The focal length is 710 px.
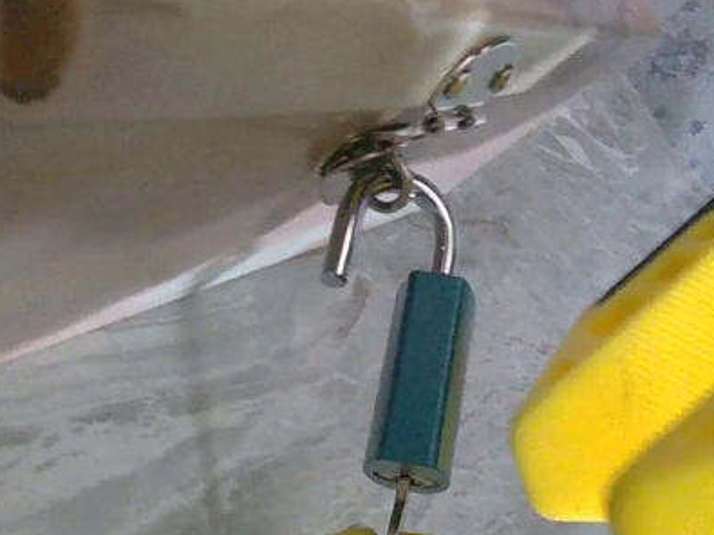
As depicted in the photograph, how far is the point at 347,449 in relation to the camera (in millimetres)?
156

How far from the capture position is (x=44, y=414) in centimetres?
11.4

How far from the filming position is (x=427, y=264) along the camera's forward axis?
0.218 m

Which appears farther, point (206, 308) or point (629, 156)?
point (629, 156)

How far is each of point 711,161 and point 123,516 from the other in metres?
0.620

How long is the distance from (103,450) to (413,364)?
6.1cm

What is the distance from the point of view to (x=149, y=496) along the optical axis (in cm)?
11.9

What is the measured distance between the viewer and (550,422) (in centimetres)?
10.0

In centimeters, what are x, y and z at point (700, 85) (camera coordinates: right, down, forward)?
(29.1, -15.4, 60.1)

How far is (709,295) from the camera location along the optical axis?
104mm

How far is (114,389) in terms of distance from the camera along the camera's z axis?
125mm

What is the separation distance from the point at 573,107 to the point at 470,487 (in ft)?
0.972

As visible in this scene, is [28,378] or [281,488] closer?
[28,378]

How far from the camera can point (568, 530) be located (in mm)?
198

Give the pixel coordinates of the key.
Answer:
(400, 512)

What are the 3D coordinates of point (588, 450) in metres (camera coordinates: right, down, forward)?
(0.034, 0.027, 0.100)

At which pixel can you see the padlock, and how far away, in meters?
(420,384), 0.085 meters

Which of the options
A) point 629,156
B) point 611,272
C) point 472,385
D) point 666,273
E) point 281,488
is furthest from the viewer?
point 629,156
